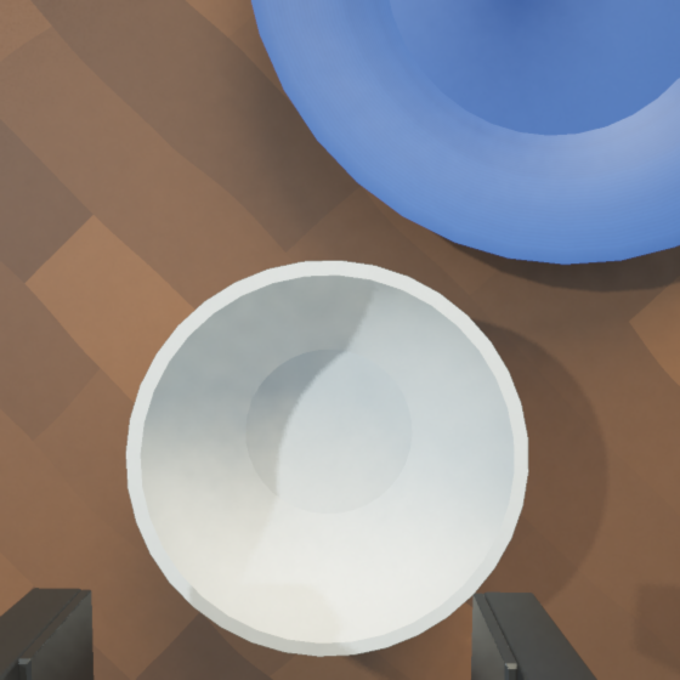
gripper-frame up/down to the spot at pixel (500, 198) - Up 8 cm
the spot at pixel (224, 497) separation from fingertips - 5 cm
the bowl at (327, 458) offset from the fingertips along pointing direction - 5 cm
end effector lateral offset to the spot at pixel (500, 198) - Right 5 cm
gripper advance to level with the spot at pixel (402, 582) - 3 cm
